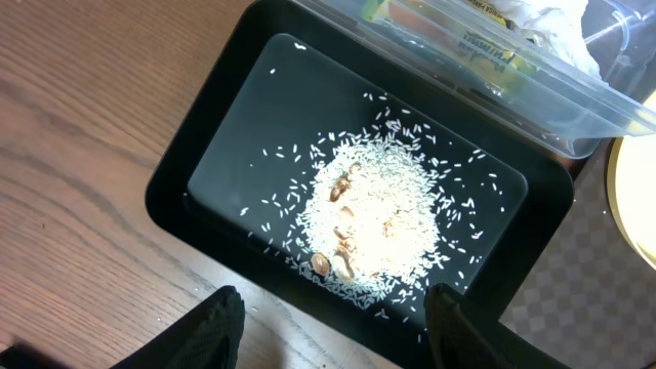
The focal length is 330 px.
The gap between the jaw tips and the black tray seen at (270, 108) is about 0.21 metres.
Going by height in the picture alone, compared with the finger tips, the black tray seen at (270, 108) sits higher.
